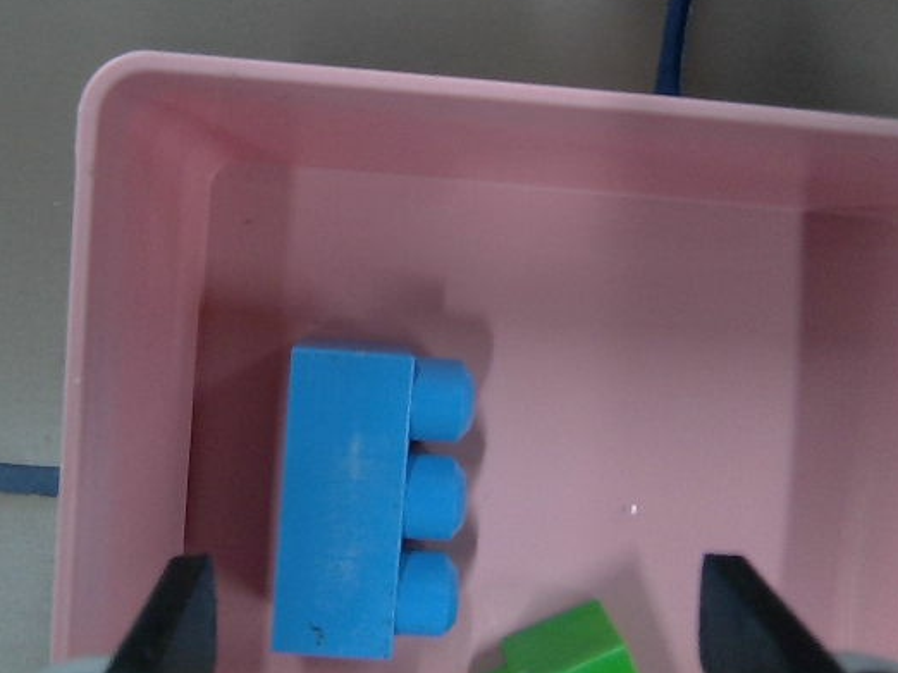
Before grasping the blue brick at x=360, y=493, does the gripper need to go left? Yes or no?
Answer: Yes
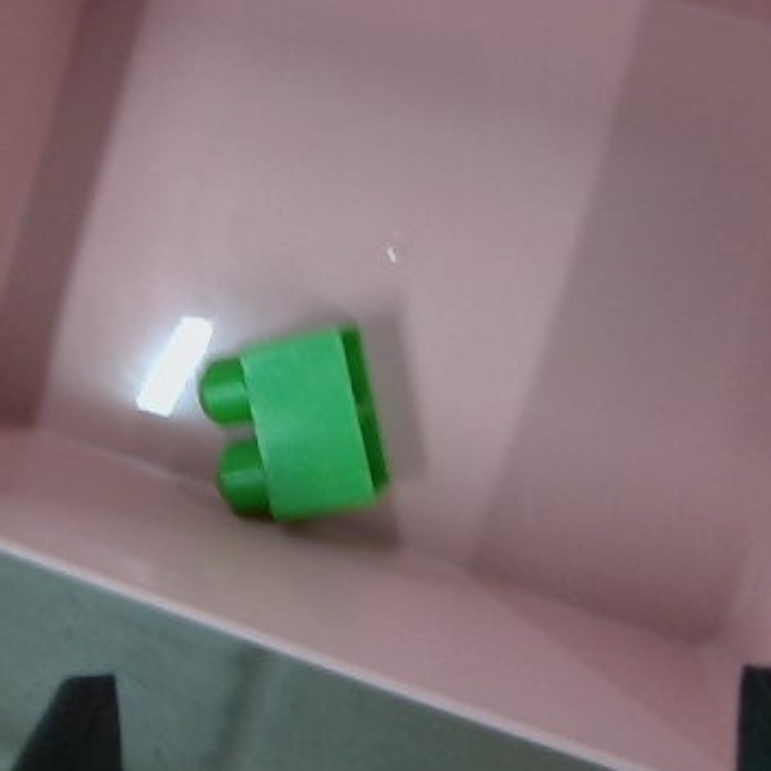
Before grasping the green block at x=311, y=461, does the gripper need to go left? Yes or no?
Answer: Yes
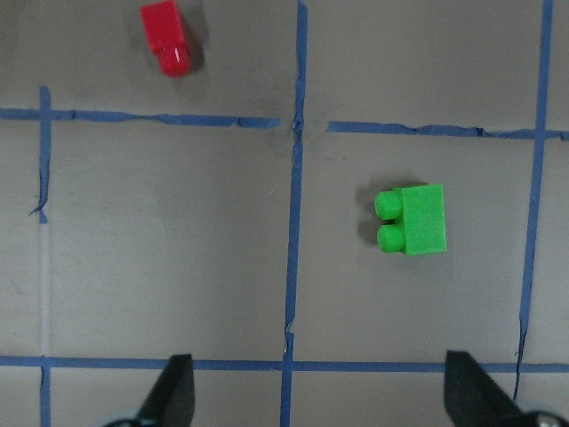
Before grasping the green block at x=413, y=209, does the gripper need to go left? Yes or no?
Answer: No
